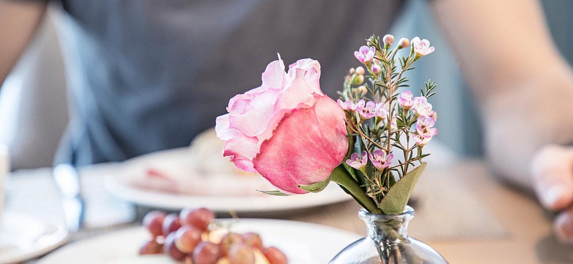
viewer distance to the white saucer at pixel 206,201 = 32 inches
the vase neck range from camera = 17 inches
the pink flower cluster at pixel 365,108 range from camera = 16 inches
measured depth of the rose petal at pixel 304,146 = 16 inches
